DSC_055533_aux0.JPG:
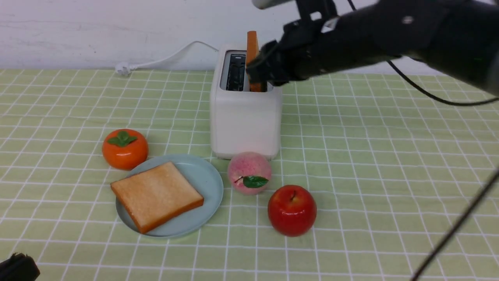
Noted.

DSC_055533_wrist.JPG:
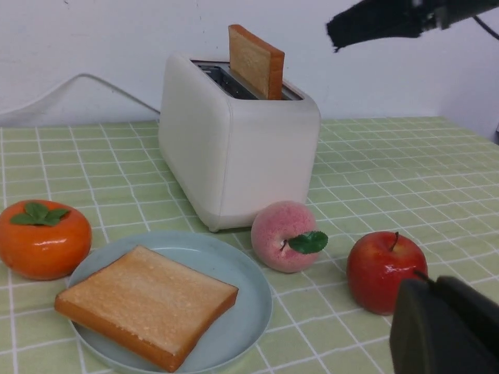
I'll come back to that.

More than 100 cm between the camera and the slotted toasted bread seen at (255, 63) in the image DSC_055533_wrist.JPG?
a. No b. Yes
a
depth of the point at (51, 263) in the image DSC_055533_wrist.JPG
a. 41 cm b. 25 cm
a
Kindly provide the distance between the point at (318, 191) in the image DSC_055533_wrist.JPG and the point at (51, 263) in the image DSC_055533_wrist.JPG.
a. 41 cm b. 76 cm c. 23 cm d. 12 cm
a
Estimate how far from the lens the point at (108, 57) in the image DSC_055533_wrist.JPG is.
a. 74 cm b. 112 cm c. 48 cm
a
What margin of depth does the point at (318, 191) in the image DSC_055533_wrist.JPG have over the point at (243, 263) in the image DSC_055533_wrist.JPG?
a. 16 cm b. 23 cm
b
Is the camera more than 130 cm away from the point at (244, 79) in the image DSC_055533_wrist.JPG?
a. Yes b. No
b
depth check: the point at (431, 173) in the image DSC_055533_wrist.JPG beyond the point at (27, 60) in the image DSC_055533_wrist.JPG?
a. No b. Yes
b
